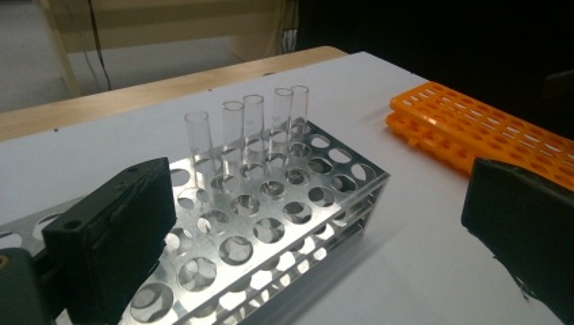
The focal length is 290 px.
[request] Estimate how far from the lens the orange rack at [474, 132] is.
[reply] 348 millimeters.
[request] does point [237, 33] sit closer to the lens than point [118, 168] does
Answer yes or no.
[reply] No.
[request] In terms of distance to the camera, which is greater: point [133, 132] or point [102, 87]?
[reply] Point [102, 87].
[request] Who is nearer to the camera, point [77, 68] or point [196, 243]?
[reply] Point [196, 243].
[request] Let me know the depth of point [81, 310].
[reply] 59 millimeters.
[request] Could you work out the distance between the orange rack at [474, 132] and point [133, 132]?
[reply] 406 millimeters.
